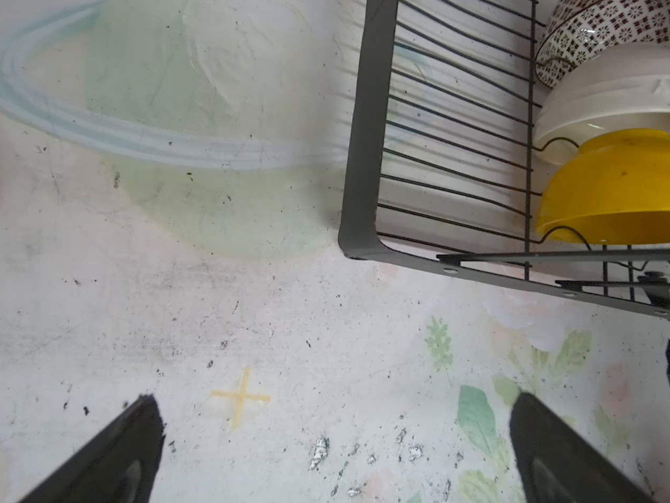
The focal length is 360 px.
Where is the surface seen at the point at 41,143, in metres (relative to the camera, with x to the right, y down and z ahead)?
(-0.151, -0.053, 0.180)

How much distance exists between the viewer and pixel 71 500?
0.07 meters

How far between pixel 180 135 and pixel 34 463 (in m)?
0.17

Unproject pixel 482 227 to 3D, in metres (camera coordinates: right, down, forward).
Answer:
(0.118, -0.020, 0.284)

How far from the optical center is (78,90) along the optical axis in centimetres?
18.6

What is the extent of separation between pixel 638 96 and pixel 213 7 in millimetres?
265

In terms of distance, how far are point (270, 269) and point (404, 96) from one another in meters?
0.16

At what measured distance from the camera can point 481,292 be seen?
282 millimetres

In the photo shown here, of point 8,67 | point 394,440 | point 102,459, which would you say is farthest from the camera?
point 394,440

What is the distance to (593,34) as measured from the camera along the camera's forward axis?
0.796ft

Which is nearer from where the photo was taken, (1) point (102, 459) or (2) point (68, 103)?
(1) point (102, 459)

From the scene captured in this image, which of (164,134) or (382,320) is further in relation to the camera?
(382,320)

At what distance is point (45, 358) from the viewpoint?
0.18 metres

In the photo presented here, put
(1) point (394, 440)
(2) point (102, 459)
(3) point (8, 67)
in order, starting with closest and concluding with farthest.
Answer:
(2) point (102, 459) < (3) point (8, 67) < (1) point (394, 440)

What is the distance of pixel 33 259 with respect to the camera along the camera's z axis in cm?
17.9

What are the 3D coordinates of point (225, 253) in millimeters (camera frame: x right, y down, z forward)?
(-65, 0, 212)

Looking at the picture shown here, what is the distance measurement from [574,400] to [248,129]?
13.14 inches

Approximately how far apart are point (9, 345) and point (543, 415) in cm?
22.2

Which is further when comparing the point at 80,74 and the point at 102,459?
the point at 80,74

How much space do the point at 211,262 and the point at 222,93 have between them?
0.317ft

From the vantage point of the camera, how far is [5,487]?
0.575ft

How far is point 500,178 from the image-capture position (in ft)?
0.96

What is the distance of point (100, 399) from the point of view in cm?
18.9
